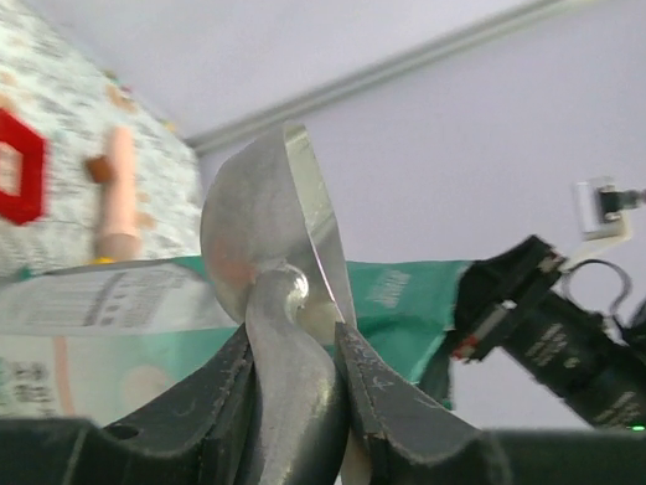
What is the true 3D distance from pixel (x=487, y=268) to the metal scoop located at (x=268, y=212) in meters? 0.262 m
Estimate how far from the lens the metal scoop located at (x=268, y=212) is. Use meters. 0.157 m
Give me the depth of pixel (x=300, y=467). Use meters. 0.092 m
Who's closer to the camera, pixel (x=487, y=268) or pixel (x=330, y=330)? Pixel (x=330, y=330)
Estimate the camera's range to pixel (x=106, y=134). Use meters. 0.750 m
